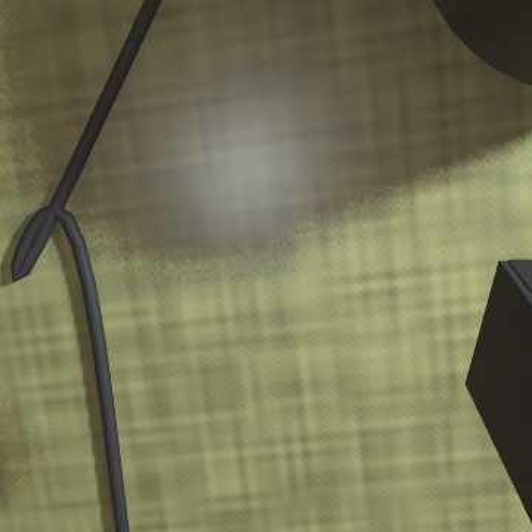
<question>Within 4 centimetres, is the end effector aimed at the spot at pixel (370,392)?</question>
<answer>No.</answer>
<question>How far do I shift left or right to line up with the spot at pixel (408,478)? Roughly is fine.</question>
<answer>6 centimetres to the right.</answer>
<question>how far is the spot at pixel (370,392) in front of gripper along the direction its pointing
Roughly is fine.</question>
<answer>About 6 centimetres.</answer>
